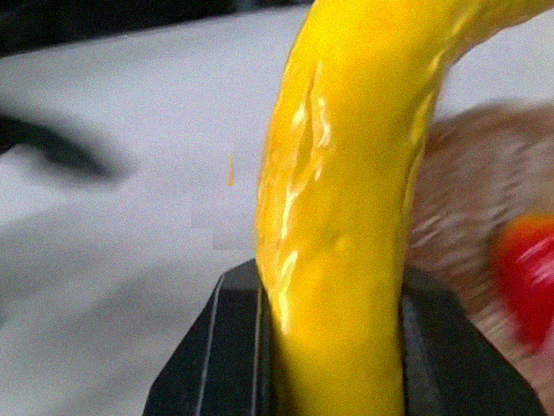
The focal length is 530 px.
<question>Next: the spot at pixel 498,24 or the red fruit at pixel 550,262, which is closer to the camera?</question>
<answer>the spot at pixel 498,24</answer>
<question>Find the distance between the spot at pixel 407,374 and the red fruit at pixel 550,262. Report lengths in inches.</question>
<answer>7.7 in</answer>
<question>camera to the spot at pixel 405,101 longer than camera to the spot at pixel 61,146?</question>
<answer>no</answer>
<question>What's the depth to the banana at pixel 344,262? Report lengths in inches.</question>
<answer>2.8 in</answer>
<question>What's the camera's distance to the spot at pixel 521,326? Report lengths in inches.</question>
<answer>9.5 in</answer>
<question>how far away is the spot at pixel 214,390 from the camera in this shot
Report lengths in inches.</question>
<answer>2.3 in</answer>
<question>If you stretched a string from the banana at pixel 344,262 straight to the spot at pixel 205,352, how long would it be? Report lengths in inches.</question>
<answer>0.9 in</answer>
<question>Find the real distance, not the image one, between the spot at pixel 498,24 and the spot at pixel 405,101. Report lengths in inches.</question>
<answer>1.1 in</answer>
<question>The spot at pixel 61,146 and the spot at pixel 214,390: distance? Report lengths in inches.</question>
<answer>6.4 in</answer>
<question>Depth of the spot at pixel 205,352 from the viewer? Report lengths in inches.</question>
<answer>2.5 in</answer>
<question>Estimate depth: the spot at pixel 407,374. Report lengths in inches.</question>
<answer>2.8 in</answer>
